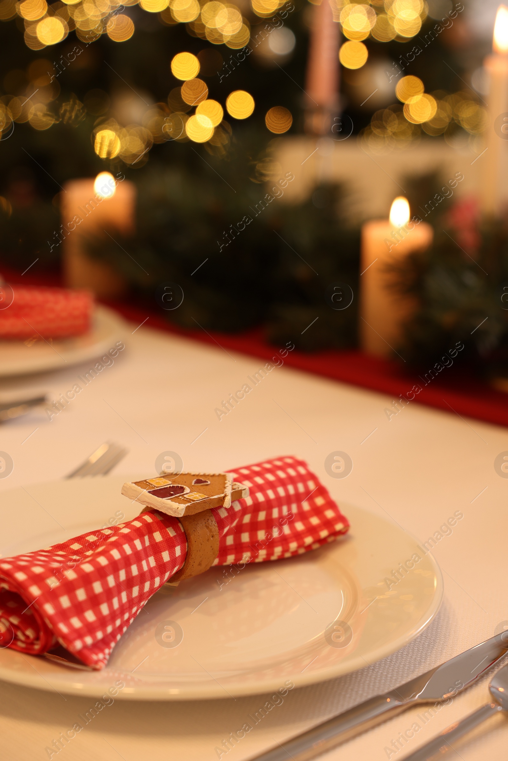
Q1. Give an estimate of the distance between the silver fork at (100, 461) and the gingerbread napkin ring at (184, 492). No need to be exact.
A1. Around 6 inches.

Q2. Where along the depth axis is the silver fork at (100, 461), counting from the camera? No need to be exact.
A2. Around 27 inches.

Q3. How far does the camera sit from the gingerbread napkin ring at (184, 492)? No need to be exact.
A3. Around 22 inches.

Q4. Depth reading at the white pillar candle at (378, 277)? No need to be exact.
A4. Around 35 inches.

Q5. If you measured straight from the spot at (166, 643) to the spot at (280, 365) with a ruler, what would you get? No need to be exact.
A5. Around 16 inches.

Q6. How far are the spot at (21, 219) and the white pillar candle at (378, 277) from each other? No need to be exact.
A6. Around 18 inches.

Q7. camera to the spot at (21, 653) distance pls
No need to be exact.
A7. Around 20 inches.

